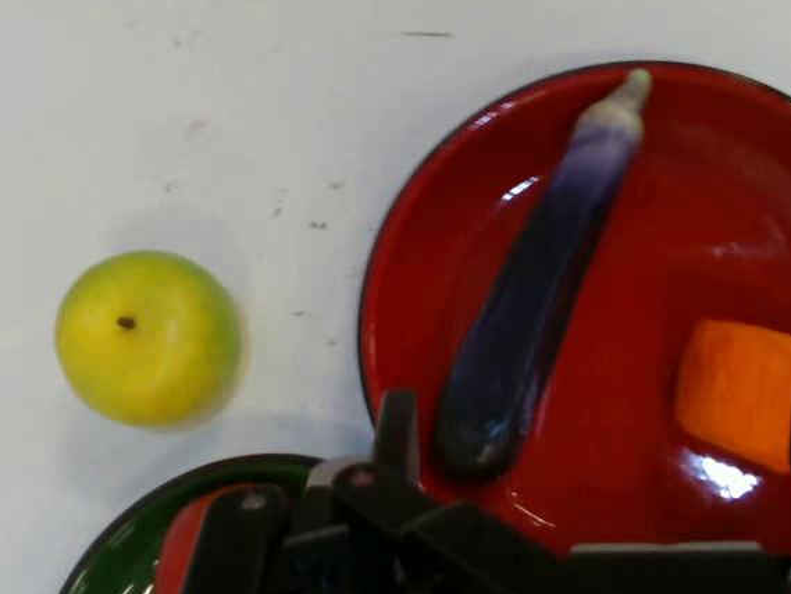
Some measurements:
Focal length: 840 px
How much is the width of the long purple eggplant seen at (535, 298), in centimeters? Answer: about 3.7 cm
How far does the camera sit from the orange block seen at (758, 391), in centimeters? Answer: about 32.0 cm
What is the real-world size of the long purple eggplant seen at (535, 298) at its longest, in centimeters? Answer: about 18.7 cm
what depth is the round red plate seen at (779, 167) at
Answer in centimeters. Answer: about 39.1 cm
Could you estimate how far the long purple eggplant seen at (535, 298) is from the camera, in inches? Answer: about 14.7 in
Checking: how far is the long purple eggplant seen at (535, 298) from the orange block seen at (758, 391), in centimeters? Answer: about 10.1 cm
